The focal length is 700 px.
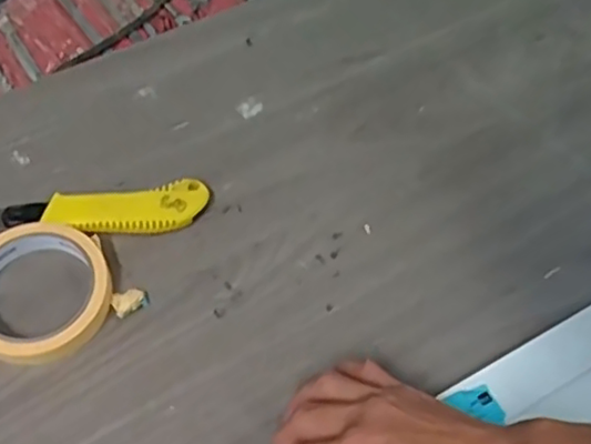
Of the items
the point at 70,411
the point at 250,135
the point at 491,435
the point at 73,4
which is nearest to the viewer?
the point at 491,435

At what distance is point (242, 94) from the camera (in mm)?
588

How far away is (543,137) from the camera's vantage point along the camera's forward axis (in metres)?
0.574

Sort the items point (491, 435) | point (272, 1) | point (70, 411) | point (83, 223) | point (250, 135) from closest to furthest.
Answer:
1. point (491, 435)
2. point (70, 411)
3. point (83, 223)
4. point (250, 135)
5. point (272, 1)

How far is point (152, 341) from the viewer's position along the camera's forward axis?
0.469 m

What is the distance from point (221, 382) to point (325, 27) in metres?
0.330

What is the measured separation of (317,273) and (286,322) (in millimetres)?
45

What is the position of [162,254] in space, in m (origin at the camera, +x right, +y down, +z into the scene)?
(-0.097, 0.024, 0.506)

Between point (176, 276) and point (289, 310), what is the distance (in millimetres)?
84

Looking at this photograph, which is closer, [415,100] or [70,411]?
[70,411]

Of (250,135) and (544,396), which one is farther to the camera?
(250,135)

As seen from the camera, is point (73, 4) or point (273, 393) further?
point (73, 4)

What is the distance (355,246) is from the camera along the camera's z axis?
51.8 cm

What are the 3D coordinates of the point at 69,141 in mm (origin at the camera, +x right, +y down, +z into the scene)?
(-180, -64, 550)

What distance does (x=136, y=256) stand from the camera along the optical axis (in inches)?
19.88

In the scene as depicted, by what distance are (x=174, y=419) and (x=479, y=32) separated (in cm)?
43.4

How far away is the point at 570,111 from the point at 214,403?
1.228ft

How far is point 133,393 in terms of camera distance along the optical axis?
1.489 ft

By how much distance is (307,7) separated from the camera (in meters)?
0.631

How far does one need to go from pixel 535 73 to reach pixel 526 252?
17.0 cm

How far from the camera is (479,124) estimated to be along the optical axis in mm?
578

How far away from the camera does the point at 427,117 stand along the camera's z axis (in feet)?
1.909

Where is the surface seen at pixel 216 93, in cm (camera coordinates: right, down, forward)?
(-6.6, -10.8, 58.5)
